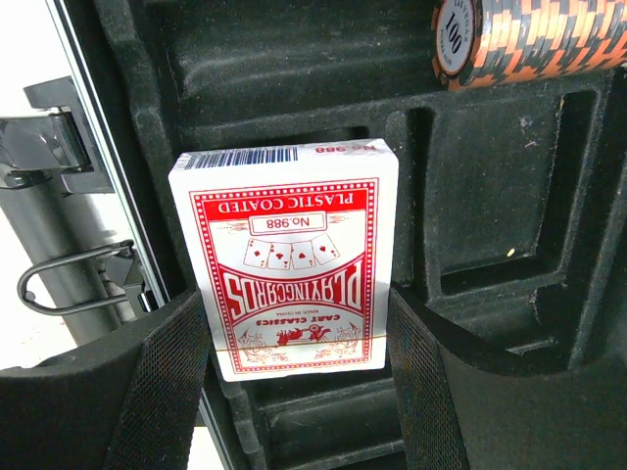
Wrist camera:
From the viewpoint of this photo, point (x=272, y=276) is 126 mm away.
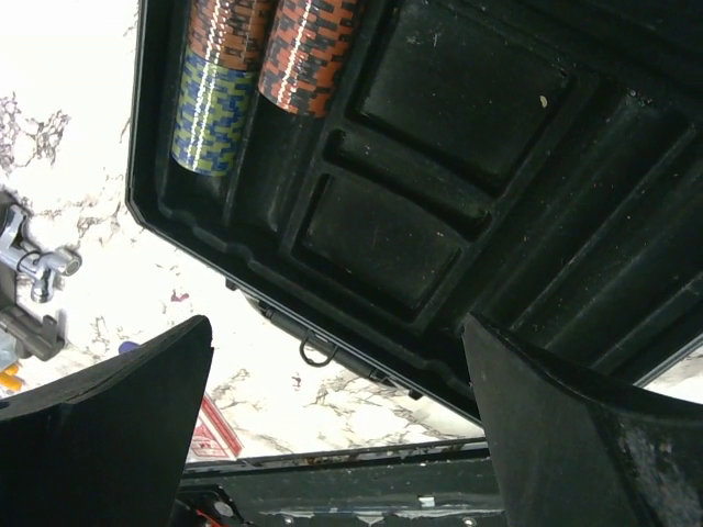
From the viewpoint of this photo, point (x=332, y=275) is 295 mm away.
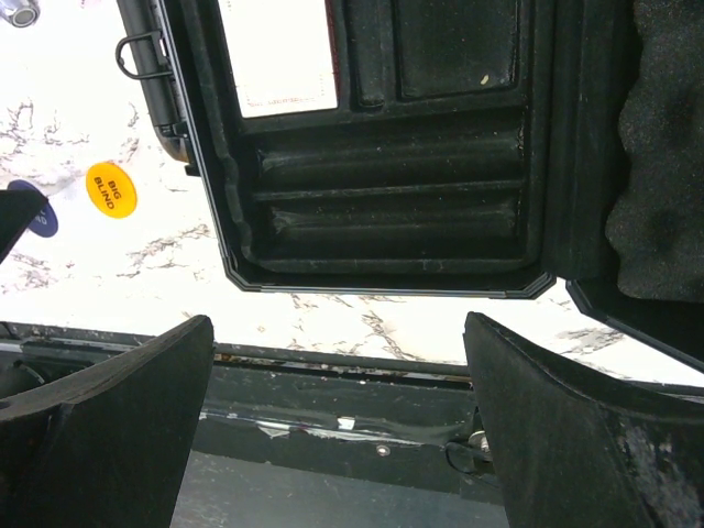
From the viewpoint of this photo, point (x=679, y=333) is 194 mm away.
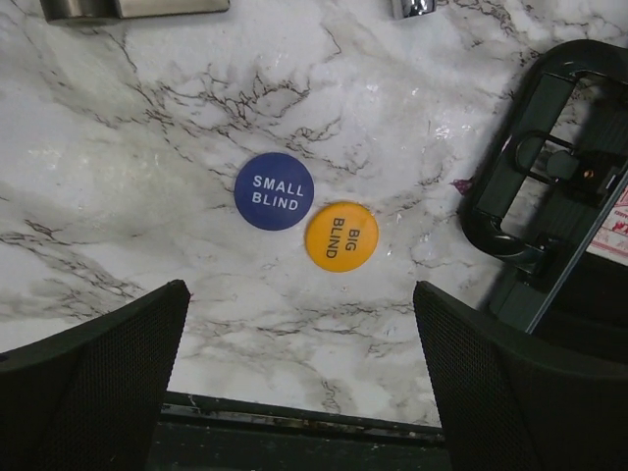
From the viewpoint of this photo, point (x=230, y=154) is 219 mm away.
